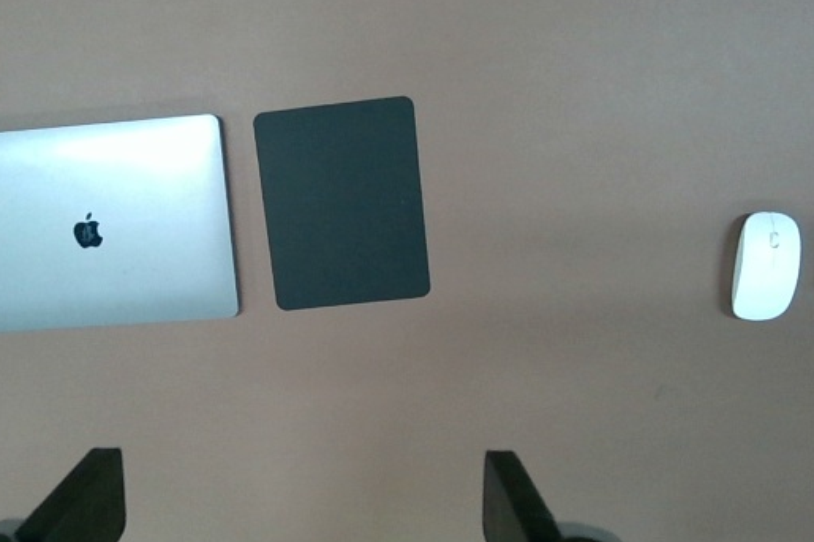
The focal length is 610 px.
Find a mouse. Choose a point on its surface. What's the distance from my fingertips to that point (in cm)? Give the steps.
Where the fingertips would meet: at (303, 481), depth: about 16.4 cm
Mouse: at (767, 264), depth: about 61.3 cm
Ahead = object depth - fingertip depth = 61.3 - 16.4 = 44.9 cm
Right of the fingertips: about 44.0 cm
Down from the fingertips: about -4.8 cm
Straight-line distance = sqrt(ahead^2 + right^2 + down^2) = sqrt(44.9^2 + 44.0^2 + (-4.8)^2) = 63.0 cm
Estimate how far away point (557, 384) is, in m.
0.663
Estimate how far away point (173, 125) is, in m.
0.624
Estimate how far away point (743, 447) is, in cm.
66.9
